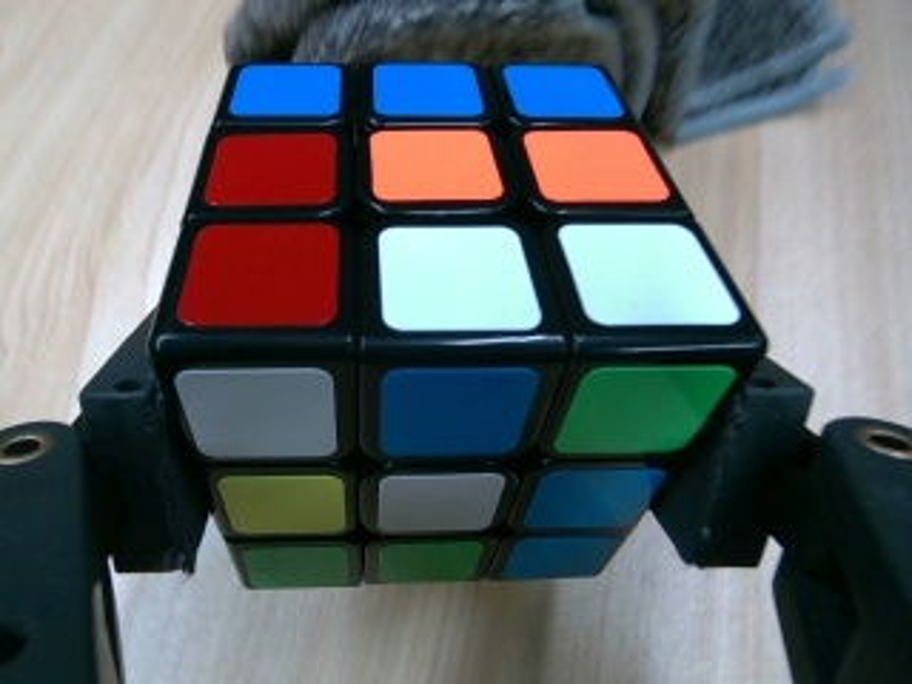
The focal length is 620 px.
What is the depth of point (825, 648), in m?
0.063
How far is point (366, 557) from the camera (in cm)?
9.5
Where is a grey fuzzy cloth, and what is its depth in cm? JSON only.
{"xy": [713, 64], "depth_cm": 18.3}
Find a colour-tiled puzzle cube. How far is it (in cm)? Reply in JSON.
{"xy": [457, 340], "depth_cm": 6.5}
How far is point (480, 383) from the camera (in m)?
0.068
